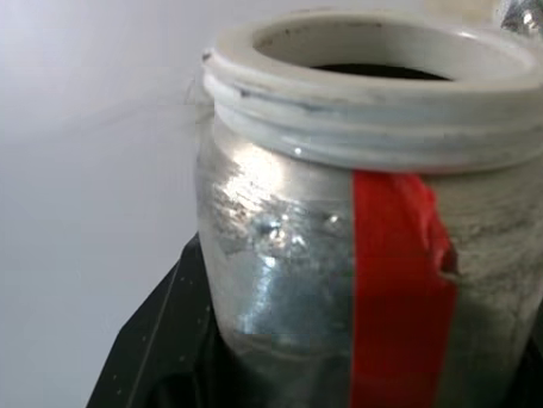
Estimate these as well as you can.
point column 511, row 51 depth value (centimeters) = 5.9
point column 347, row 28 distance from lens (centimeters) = 6.6
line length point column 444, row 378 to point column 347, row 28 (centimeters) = 4.8
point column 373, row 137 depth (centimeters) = 5.0
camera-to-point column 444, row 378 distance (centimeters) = 5.5
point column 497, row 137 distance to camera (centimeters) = 5.0
